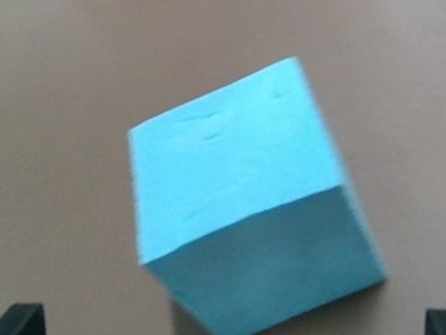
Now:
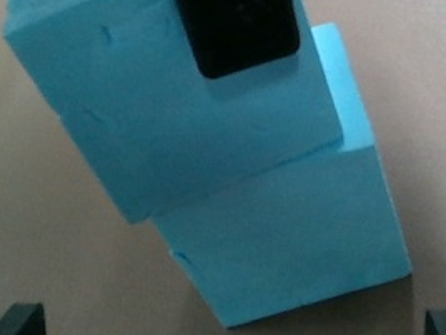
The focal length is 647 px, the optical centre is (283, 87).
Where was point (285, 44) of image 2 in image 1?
moved
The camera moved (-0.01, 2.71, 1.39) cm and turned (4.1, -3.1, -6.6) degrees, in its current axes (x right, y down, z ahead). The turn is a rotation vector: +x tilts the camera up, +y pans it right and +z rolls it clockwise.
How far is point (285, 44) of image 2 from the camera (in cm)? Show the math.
Match in image 1: it moved, so can't triangulate
Estimated depth ≈ 13.2 cm
